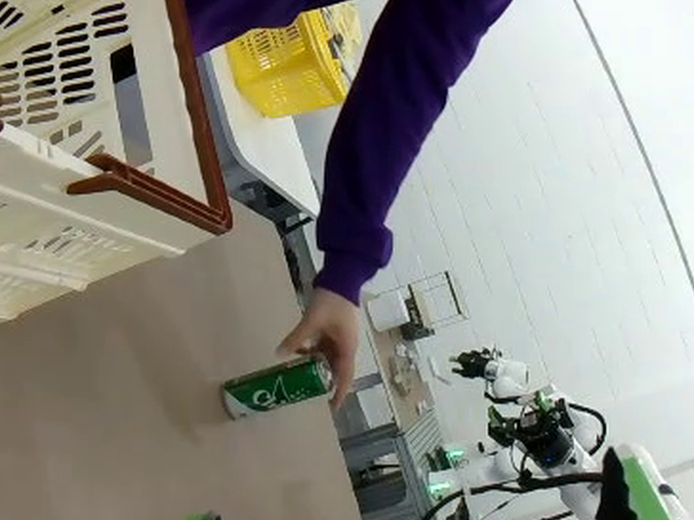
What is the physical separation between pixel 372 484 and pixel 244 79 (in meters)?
2.253

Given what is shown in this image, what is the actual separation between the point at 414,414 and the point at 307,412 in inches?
79.71

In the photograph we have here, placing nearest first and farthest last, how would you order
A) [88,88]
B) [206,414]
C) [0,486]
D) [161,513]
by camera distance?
[0,486] → [88,88] → [161,513] → [206,414]

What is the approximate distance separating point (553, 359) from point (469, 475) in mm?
1580

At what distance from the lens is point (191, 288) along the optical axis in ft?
2.831

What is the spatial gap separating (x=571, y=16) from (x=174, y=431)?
433.6cm

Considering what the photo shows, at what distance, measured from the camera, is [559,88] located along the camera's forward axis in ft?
14.013

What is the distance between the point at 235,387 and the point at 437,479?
222.9 cm

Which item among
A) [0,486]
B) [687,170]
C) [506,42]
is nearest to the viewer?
[0,486]

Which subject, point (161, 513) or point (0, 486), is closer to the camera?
point (0, 486)

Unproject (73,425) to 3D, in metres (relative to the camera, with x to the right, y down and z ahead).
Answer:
(-0.230, 0.133, 0.533)

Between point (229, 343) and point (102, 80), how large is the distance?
486mm

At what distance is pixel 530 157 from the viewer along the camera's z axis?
4.325 m

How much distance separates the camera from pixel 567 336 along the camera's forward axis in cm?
419.7

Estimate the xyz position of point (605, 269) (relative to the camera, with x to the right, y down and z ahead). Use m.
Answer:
(1.620, 0.038, 4.125)

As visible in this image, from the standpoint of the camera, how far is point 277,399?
825 millimetres

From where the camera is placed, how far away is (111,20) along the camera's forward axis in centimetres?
52.1

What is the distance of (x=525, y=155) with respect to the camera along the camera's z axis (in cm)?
433.9

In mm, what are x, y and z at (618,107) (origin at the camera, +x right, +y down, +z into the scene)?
(1724, -1012, 4131)

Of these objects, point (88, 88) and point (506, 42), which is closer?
point (88, 88)

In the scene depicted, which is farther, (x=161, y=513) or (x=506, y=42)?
(x=506, y=42)

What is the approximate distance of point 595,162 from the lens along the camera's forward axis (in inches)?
164.28

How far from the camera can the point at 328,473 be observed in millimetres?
1132
